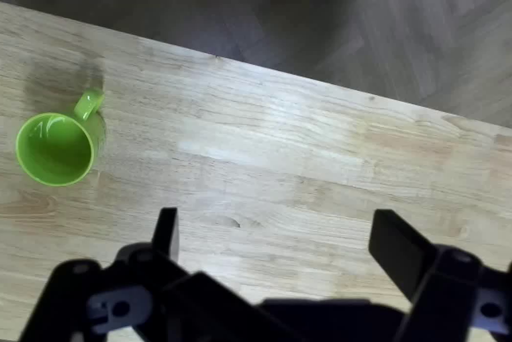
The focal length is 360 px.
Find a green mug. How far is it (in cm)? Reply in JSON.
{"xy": [60, 138], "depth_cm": 48.8}
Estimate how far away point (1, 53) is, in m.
0.456
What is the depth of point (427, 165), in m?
0.560
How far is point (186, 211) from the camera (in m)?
0.551
